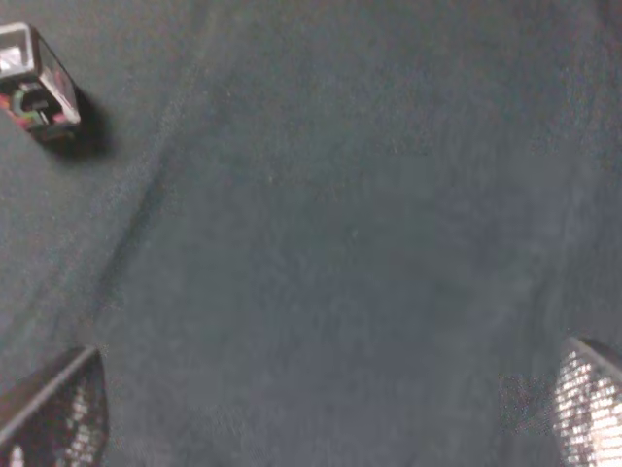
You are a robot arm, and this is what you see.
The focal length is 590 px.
Estimate how far the small black carton at (38, 87) sits to the left or right of the gripper tips.
A. 17.6 centimeters to the right B. 17.6 centimeters to the left
Answer:
B.
How far is the small black carton at (38, 87) displaced vertically from the end effector's aim, in the end effector frame (cm)?
Answer:
1.1 centimeters up
Along the approach vector, what's the offset from the TCP to the small black carton at (38, 87)?
A. 31.1 centimeters B. 17.7 centimeters
Answer:
A.
